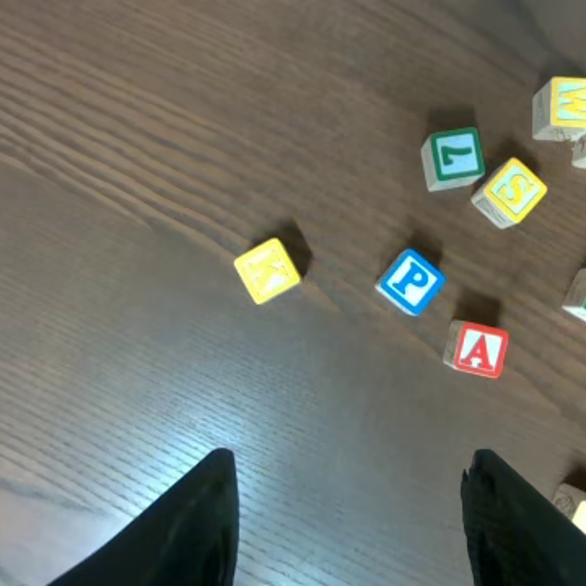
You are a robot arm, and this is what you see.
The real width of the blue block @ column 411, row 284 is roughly 31 mm.
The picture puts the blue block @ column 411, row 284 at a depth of 319 mm.
